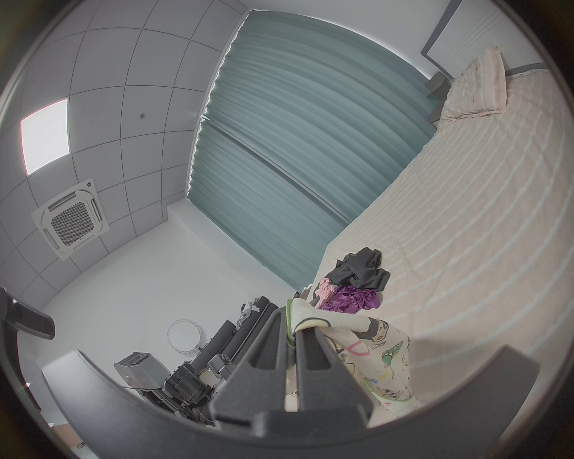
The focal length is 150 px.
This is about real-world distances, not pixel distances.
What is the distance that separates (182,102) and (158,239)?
2.310m

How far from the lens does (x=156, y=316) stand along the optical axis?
164.9cm

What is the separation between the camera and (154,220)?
2.357 meters

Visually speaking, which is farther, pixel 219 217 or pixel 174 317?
pixel 219 217

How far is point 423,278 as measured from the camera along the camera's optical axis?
35.9cm

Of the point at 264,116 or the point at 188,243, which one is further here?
the point at 188,243

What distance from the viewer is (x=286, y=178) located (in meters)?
1.792

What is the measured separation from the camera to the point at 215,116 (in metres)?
1.748

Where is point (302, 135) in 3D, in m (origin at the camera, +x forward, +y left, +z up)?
(1.491, -0.170, 1.000)

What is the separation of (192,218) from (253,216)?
125.9 cm

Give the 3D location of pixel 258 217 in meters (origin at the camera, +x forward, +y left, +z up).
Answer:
(2.261, 0.409, 0.178)

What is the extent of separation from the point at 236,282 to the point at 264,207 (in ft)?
4.576

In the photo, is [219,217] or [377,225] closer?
[377,225]

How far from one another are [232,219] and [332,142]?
1.891 metres

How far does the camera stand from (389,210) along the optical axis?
2.808 ft

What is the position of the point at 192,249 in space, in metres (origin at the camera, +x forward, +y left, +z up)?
(2.598, 1.757, -0.369)

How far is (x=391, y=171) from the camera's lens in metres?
1.289

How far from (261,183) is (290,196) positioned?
1.396 ft

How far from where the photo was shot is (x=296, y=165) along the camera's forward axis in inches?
65.95

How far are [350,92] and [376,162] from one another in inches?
28.74

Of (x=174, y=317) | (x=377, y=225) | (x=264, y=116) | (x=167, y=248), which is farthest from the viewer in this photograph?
(x=167, y=248)

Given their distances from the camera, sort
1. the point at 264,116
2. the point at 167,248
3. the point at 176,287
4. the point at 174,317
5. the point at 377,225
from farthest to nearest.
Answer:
the point at 167,248 > the point at 176,287 > the point at 174,317 > the point at 264,116 > the point at 377,225

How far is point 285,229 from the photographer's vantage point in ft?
7.111
